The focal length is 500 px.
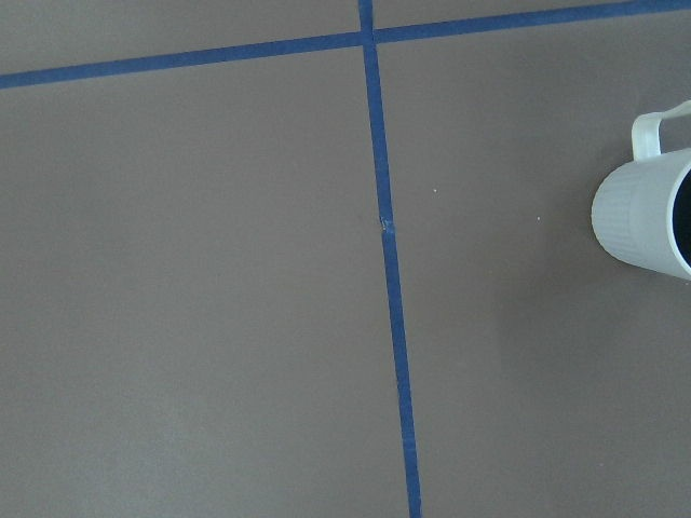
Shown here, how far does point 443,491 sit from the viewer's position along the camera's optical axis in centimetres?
39.0

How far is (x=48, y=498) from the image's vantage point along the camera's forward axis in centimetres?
39.3

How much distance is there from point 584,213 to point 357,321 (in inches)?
7.27

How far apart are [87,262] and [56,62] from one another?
146 millimetres

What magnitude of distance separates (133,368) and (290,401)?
0.122 metres

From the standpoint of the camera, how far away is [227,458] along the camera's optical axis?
38.8 centimetres

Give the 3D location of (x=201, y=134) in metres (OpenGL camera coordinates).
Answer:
(-0.105, 0.093, -0.364)

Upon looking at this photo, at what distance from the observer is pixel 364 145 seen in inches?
14.33

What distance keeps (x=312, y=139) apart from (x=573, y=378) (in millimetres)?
265

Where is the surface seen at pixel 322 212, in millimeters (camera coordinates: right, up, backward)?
(-17, 37, -369)

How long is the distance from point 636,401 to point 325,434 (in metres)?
0.238

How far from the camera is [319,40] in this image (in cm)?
35.6

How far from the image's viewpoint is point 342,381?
15.02 inches

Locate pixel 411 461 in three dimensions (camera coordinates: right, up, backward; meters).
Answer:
(0.051, -0.154, -0.387)

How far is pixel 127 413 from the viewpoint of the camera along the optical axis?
0.385 meters

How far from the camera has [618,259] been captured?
372mm

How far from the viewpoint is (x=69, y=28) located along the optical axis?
14.08 inches
